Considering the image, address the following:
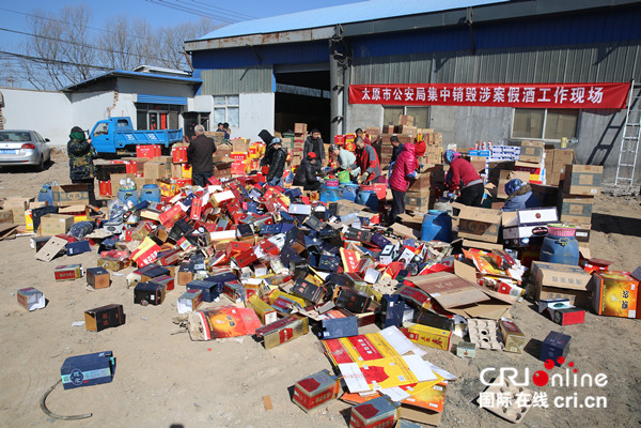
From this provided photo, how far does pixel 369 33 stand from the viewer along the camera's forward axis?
16922 mm

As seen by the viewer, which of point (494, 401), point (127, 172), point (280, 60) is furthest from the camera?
point (280, 60)

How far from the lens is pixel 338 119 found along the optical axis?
1845 centimetres

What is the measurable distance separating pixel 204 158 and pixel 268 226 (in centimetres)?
335

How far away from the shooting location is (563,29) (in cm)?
1346

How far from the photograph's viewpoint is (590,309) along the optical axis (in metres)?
5.36

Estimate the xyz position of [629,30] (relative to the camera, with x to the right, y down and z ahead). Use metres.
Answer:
(9.16, -5.43, 12.49)

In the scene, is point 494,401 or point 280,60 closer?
point 494,401

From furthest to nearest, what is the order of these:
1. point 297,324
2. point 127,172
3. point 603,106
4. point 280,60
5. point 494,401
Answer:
point 280,60
point 603,106
point 127,172
point 297,324
point 494,401

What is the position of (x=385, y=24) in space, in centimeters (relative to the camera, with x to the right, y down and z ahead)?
(253, -741, 1648)

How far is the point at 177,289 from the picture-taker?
19.0 feet

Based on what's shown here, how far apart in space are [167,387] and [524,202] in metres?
5.96

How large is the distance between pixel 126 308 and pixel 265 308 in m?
1.79

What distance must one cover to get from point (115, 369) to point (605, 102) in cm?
1493

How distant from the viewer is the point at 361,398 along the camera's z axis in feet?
11.5

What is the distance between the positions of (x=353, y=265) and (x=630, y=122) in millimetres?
11917

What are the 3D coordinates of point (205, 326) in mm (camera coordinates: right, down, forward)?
(-1221, 1198, 4484)

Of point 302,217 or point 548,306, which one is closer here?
point 548,306

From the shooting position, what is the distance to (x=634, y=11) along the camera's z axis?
486 inches

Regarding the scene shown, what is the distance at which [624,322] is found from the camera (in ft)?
16.6

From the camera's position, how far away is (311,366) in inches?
159

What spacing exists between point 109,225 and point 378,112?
489 inches

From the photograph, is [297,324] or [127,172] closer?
[297,324]
